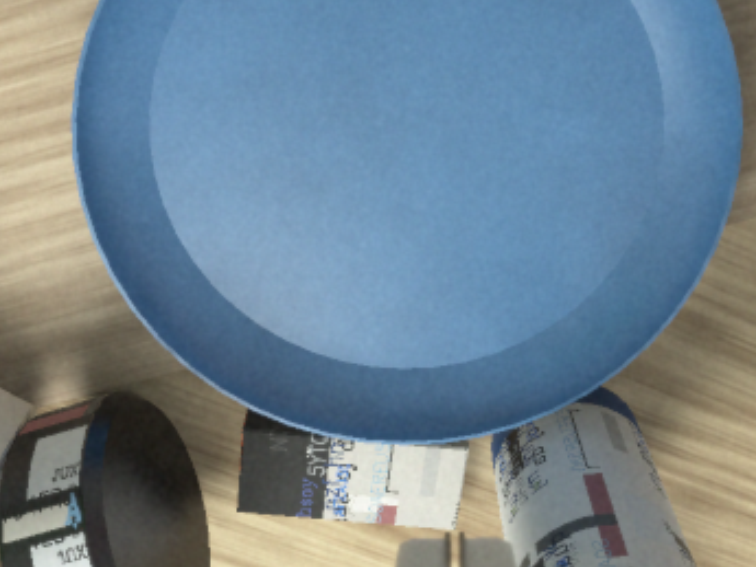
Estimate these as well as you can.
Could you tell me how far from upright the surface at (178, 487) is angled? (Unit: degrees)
0°
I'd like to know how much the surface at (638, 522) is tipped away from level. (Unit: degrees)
90°
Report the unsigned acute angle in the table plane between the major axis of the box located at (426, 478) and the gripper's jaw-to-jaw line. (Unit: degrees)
9°
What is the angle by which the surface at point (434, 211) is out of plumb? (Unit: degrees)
90°
